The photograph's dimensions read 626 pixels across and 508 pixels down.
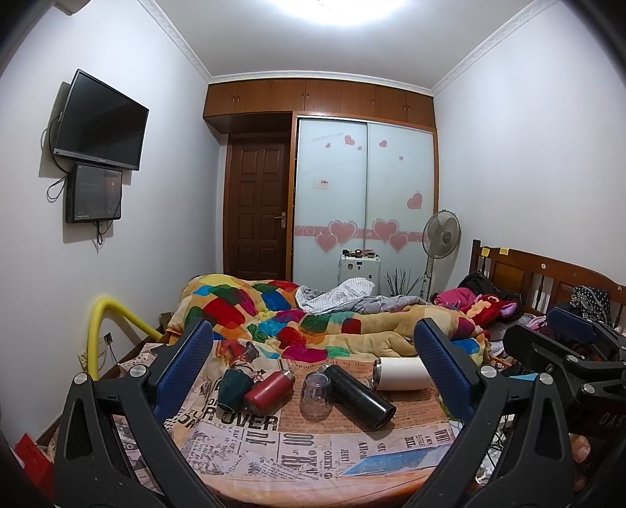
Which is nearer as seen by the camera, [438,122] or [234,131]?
[438,122]

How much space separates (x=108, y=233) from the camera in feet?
3.394

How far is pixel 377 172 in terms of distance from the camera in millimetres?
2288

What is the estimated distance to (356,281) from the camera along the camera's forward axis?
1368 mm

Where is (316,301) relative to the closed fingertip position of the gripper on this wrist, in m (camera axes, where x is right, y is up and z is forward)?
(0.016, -0.228, 1.126)

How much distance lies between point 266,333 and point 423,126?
8.311 ft

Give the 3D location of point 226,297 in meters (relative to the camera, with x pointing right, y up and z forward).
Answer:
(-0.382, -0.201, 0.995)

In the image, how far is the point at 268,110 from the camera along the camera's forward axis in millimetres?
2156

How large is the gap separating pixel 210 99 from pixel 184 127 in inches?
23.83

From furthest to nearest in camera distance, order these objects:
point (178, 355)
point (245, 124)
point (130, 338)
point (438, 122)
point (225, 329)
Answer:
point (245, 124)
point (438, 122)
point (130, 338)
point (225, 329)
point (178, 355)

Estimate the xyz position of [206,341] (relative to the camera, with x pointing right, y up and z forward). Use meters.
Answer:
(-0.054, -0.045, 0.106)

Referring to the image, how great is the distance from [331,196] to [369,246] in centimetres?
63.2

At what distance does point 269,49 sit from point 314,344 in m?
2.388

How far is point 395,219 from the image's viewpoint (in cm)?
234.9

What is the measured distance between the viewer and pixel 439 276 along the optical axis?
2266 mm

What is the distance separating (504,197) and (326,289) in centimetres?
184.8

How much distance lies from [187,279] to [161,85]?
183.3cm

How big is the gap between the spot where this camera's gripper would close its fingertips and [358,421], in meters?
0.434

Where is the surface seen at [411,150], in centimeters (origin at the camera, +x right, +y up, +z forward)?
(103.5, 107.4, 224.3)

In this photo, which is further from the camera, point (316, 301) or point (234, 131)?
point (234, 131)

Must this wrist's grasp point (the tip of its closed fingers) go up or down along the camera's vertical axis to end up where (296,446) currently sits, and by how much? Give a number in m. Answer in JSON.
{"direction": "down", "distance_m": 0.332}

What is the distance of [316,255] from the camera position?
2.412m

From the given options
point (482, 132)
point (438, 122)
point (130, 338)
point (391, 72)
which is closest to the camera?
point (130, 338)

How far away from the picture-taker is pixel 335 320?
3.339 ft

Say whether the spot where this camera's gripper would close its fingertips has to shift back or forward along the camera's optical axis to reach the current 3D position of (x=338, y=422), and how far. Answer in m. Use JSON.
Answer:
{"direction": "forward", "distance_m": 0.278}

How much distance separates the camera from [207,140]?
237.5 centimetres

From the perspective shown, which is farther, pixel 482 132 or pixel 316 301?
pixel 482 132
